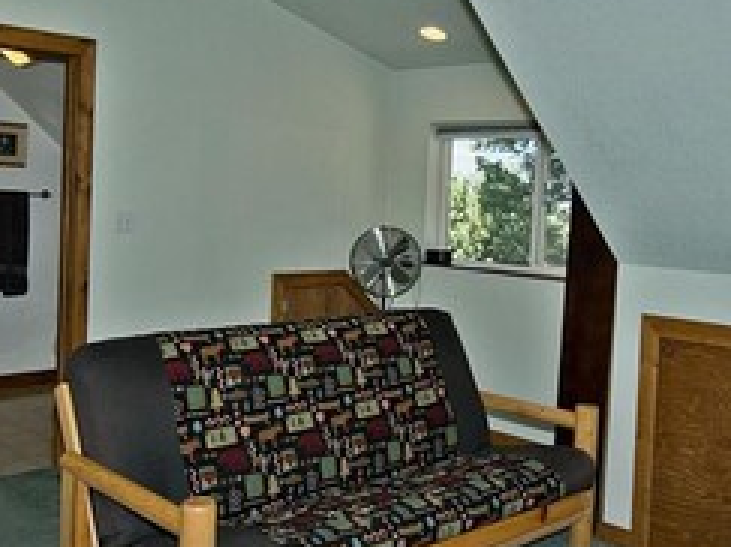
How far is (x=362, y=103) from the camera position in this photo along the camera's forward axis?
5.85 metres

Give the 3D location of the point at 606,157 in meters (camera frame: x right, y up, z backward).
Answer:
(0.90, 0.44, -3.58)

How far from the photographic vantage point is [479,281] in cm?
554

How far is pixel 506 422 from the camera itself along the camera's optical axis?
5404 mm

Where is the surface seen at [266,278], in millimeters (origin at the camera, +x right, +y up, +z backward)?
(-571, -15, -5446)

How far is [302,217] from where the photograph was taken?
5.60 metres

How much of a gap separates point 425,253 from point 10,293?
9.01ft

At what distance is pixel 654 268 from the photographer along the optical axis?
4046 mm

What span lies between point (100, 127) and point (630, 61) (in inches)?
105

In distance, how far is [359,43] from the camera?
18.4 ft

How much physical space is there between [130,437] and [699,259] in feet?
7.58

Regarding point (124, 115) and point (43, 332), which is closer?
point (124, 115)

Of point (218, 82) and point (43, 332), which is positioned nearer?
point (218, 82)

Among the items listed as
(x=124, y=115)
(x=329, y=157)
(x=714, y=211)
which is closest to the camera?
(x=714, y=211)

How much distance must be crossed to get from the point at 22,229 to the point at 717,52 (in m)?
4.70

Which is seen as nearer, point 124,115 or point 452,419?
point 452,419

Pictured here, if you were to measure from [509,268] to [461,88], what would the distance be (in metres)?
1.09

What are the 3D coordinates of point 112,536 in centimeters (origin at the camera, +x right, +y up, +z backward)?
(-78, -81, -299)

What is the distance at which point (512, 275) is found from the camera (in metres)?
5.39

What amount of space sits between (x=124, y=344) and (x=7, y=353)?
358cm

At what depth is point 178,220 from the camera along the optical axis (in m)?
5.01

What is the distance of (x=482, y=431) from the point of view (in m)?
4.09

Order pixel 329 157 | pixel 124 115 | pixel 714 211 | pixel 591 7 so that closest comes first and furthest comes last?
pixel 591 7 < pixel 714 211 < pixel 124 115 < pixel 329 157
